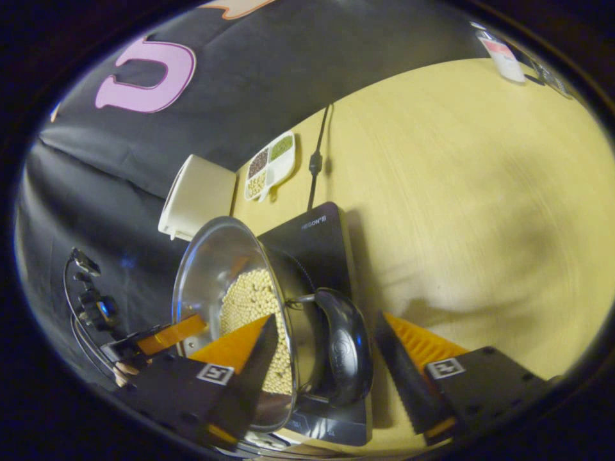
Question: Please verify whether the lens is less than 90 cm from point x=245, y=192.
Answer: Yes

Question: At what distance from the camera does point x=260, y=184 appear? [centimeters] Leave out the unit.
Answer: 41.5

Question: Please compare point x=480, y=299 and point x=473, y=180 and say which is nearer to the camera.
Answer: point x=480, y=299

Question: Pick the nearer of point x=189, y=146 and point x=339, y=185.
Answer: point x=339, y=185

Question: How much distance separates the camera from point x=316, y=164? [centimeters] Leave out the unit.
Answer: 30.1

